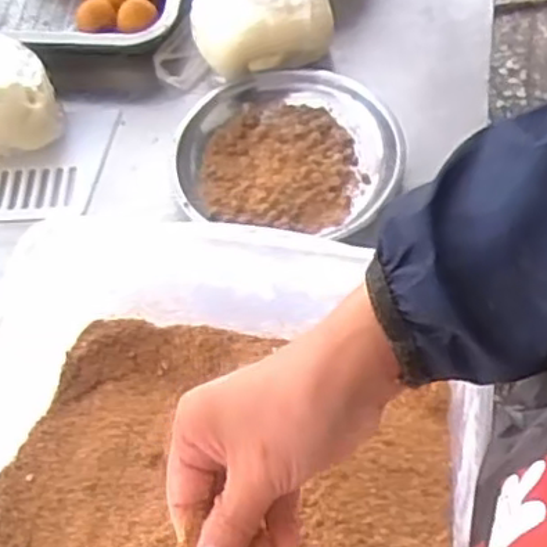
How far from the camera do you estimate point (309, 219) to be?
65.7 cm

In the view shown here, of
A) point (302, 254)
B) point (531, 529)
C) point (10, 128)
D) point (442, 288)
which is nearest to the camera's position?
point (531, 529)

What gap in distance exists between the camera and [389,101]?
2.423 feet

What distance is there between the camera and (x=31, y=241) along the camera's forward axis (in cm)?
66.6

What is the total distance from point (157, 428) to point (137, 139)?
0.299m

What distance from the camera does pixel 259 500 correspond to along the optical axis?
1.143 feet

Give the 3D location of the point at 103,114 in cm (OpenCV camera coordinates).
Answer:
(-15.7, -14.6, 75.2)

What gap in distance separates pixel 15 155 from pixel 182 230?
0.282 meters

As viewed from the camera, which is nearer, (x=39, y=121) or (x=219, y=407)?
(x=219, y=407)

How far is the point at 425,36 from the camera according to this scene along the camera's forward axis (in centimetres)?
78.2

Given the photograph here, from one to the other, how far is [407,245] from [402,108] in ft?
1.384

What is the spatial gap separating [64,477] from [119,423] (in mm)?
55

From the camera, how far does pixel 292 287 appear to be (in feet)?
1.627

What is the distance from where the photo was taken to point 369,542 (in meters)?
0.422

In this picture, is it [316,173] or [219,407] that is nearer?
[219,407]

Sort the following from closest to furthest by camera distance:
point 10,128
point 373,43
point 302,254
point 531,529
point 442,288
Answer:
point 531,529, point 442,288, point 302,254, point 10,128, point 373,43

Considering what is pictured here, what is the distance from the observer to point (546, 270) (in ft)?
1.101

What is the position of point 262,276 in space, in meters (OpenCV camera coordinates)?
(-0.007, 0.002, 0.491)

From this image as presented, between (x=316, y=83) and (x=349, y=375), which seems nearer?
(x=349, y=375)

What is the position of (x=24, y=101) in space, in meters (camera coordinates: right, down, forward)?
(-0.207, -0.142, 0.674)

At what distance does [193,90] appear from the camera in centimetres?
74.5

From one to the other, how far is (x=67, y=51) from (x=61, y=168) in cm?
15.4

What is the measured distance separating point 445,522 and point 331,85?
1.311 ft
